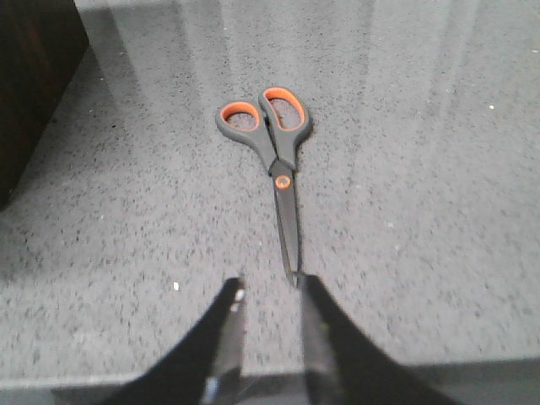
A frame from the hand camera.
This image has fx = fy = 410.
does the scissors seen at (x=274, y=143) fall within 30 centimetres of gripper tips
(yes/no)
yes
